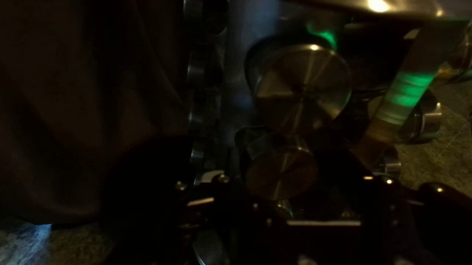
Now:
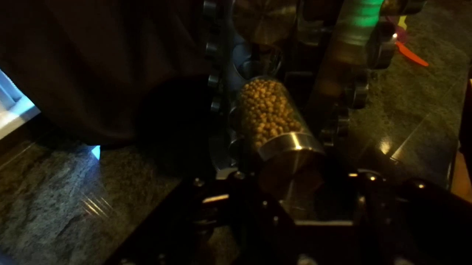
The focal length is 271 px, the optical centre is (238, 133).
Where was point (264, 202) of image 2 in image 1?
on the gripper
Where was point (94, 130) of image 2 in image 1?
[44, 205]
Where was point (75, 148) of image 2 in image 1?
[19, 225]
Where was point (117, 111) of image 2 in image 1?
[78, 180]
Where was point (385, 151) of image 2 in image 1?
hidden
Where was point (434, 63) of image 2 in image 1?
hidden
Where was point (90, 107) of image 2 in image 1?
[42, 177]
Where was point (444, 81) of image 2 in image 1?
[450, 149]
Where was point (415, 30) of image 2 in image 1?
hidden
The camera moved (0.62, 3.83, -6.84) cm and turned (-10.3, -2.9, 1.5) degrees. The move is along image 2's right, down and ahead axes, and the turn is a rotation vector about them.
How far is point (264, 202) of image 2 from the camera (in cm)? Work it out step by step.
In image 1: it moves with the camera, so can't triangulate
Depth by eye ≈ 9.8 cm
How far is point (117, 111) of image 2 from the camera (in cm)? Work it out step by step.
In image 1: (78, 180)
Lens distortion: small
Corrected for the turn = (78, 180) rotated by (10.3, 2.9, -1.5) degrees = (99, 134)
Disparity in y = 134 - 111 = 23 px
Pixels from centre = 134 - 133 = 1 px
Depth = (focal length · move down - pixels from centre · move ahead) / disparity = (271 · 3.83 - 1 · (-6.84)) / 23 = (1037.93 - (-6.84)) / 23 = 1044.77 / 23 = 45.4 cm
